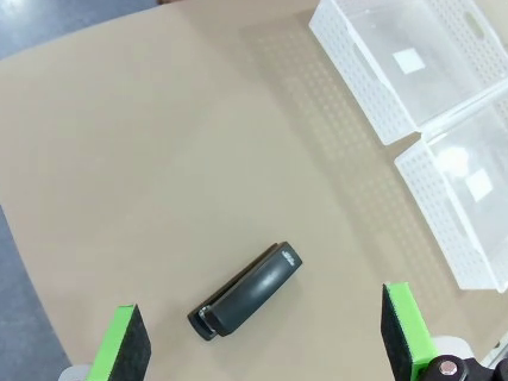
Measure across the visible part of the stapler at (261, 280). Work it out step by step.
Real size ≈ 12.3 cm
Endpoints: (197, 333), (297, 252)
Size in pixels = sqrt((297 - 197)^2 + (333 - 252)^2) = 129 px
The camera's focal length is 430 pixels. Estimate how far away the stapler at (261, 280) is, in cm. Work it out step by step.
Depth = focal length * real size / size in pixels = 430 * 12.3 / 129 = 41.0 cm
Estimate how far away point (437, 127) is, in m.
0.47
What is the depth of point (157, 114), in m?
0.46
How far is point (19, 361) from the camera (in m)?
1.08
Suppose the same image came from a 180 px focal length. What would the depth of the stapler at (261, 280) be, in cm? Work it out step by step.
Depth = focal length * real size / size in pixels = 180 * 12.3 / 129 = 17.2 cm
